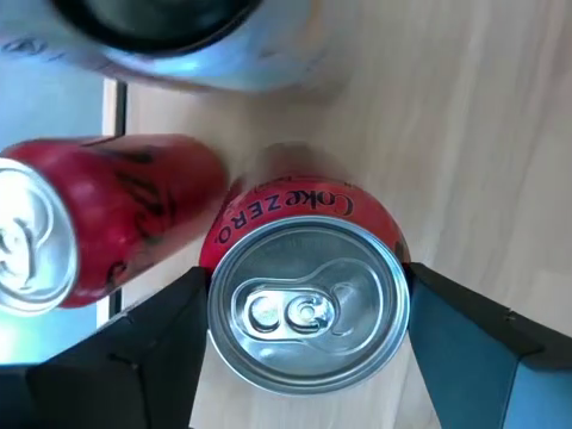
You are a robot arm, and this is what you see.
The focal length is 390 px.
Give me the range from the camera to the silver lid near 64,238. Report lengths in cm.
approximately 10.9 cm
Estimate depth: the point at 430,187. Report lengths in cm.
approximately 20.1 cm
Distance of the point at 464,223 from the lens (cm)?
approximately 24.4 cm
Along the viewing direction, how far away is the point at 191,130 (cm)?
approximately 22.0 cm
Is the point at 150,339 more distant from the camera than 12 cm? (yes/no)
no
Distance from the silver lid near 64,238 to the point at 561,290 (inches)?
approximately 10.6 in
